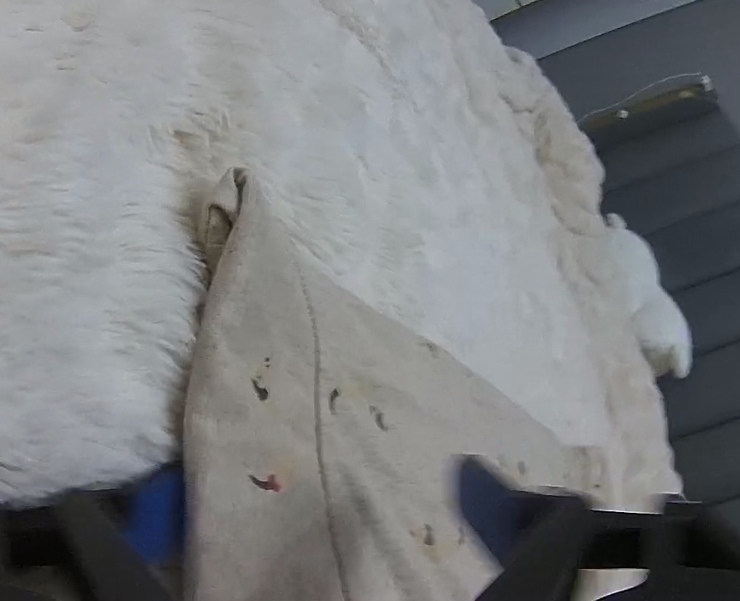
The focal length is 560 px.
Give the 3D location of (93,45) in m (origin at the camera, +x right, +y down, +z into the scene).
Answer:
(-0.076, -0.073, 0.132)

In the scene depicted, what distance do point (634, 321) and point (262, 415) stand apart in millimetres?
1311

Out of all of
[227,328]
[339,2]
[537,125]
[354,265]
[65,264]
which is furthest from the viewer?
[537,125]

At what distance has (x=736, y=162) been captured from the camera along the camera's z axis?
1426mm

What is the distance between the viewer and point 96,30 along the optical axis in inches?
5.26

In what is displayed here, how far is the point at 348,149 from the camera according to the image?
256 millimetres

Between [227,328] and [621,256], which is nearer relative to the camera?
[227,328]

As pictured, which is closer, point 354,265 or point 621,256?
point 354,265

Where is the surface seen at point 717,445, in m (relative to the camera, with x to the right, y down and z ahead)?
(0.878, 0.346, 1.161)

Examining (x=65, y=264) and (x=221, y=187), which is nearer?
(x=65, y=264)

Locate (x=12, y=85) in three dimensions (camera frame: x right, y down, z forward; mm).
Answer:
(-82, -52, 104)

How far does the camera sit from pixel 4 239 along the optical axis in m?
0.094

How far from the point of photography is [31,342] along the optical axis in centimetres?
9.4

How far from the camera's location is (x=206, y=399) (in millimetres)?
122

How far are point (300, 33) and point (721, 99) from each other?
6.506 ft

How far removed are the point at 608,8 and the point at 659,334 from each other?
5.253ft

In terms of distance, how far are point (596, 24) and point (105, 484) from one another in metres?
2.531

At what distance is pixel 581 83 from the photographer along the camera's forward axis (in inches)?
77.18

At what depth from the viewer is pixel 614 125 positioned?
65.91 inches

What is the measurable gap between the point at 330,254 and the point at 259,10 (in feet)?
0.395

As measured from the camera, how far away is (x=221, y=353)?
131 millimetres

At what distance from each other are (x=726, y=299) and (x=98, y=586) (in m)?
1.593

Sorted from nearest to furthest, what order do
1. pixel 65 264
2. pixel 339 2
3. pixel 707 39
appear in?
pixel 65 264 → pixel 339 2 → pixel 707 39
